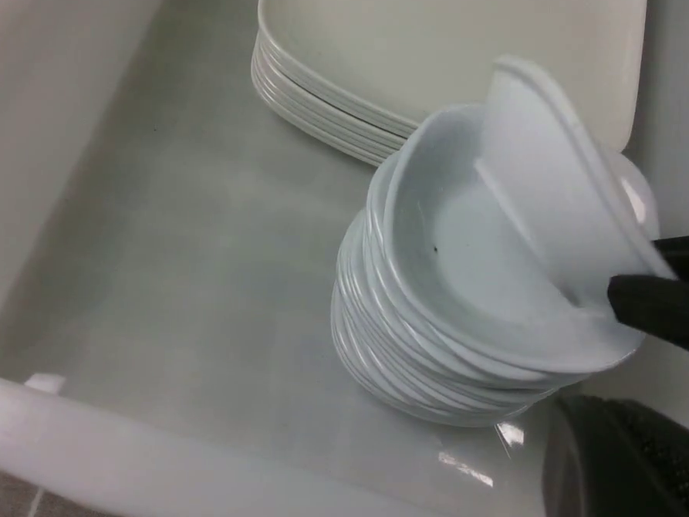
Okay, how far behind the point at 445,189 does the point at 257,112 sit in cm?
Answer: about 12.8 cm
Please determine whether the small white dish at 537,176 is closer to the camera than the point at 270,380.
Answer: yes
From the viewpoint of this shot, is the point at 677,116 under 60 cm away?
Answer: yes
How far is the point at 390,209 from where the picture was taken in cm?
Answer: about 29.4 cm
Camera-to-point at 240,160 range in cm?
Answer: about 44.3 cm
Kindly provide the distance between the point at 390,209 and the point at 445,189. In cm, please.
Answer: about 4.9 cm
